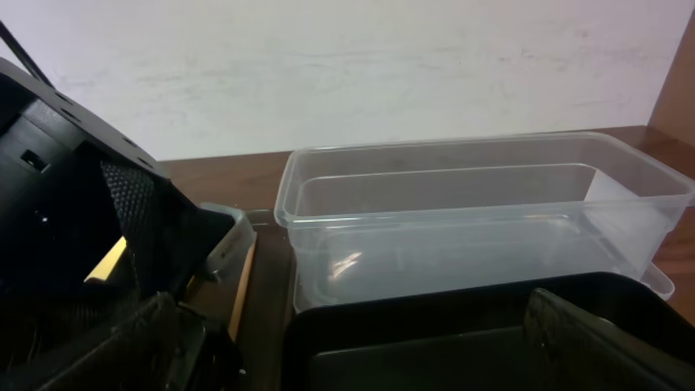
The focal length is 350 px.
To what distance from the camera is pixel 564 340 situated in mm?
76

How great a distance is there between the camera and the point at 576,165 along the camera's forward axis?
35.8 centimetres

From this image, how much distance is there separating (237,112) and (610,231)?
518mm

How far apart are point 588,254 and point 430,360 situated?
15.6 centimetres

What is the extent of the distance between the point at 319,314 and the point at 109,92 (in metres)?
0.527

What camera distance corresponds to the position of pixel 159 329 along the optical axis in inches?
3.53

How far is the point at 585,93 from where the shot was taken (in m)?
0.583

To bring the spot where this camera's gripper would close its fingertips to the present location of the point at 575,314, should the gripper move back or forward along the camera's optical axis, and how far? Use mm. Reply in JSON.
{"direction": "back", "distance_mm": 21}

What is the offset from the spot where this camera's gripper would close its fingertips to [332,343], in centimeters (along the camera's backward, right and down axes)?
(-17.1, -0.8, 7.8)

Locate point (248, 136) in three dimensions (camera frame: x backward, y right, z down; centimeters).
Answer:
(-60.0, -16.4, -9.8)

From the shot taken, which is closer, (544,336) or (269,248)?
(544,336)

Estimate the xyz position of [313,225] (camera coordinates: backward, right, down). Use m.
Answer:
(-0.250, -0.022, 0.022)

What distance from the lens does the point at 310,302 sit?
0.307 meters

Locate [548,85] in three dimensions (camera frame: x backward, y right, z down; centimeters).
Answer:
(-57.3, 33.6, -17.8)

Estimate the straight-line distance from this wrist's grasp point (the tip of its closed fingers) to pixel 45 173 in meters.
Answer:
0.099

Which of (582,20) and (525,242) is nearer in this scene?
(525,242)

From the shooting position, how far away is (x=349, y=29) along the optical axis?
0.522m

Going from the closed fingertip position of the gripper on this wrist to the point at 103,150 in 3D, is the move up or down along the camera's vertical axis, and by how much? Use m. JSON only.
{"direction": "up", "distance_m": 0.049}

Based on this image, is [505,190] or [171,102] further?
[171,102]

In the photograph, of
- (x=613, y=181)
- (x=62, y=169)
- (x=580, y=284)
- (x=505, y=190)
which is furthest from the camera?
(x=505, y=190)

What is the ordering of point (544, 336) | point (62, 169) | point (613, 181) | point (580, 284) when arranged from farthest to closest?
1. point (613, 181)
2. point (580, 284)
3. point (62, 169)
4. point (544, 336)

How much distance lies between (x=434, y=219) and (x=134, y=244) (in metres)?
0.185

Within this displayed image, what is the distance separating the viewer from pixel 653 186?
0.925 ft

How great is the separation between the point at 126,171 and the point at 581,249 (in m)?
0.312

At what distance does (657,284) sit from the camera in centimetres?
30.3

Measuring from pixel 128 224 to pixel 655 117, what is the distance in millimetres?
789

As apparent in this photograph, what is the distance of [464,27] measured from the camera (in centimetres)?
52.6
